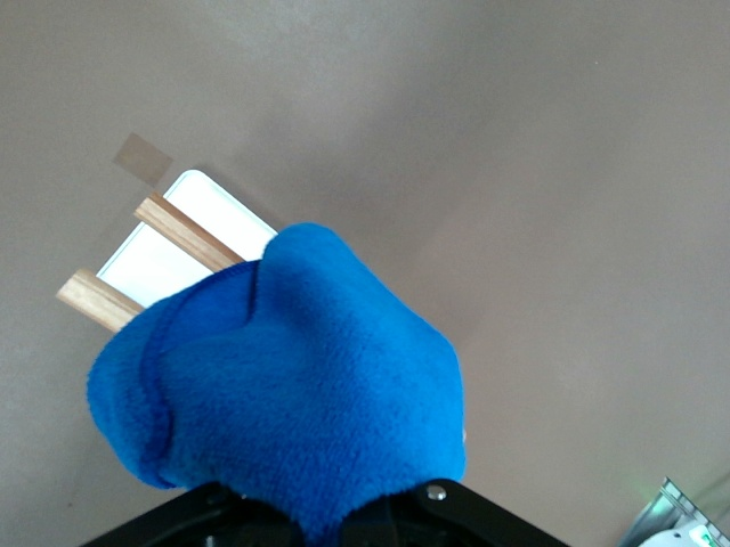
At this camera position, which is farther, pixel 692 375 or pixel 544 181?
pixel 692 375

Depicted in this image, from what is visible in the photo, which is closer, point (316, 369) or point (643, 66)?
point (316, 369)

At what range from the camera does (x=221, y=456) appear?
9.7 centimetres

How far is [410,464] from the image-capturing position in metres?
0.099

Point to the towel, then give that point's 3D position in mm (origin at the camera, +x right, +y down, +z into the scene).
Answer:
(295, 389), at (-17, 26, 105)

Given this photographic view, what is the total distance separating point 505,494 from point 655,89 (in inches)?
16.76

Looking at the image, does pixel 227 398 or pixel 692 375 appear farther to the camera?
pixel 692 375

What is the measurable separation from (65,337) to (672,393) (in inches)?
23.67

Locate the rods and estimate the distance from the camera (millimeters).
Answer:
(181, 229), 207 millimeters

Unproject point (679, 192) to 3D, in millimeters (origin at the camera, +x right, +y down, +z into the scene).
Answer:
(322, -90, 454)

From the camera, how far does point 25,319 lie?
287 mm

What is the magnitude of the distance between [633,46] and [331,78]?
0.292 meters

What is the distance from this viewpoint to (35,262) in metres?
0.284

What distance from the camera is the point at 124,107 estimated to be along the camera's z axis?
0.285 meters

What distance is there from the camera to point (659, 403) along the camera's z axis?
0.502m

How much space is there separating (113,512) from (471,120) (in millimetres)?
413

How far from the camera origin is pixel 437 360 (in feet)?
0.425

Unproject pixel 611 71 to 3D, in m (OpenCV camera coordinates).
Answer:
(0.223, -0.190, 0.402)

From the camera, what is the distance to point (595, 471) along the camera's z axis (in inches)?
19.17
